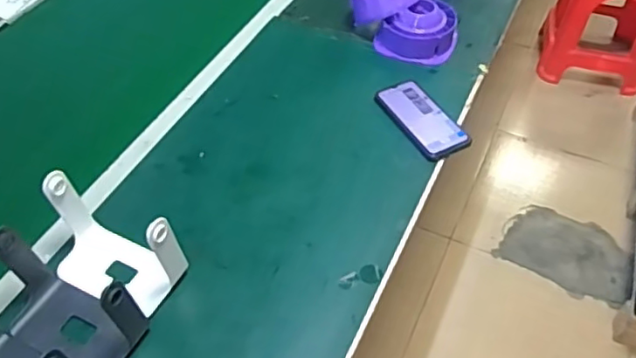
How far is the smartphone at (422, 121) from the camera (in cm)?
92.9
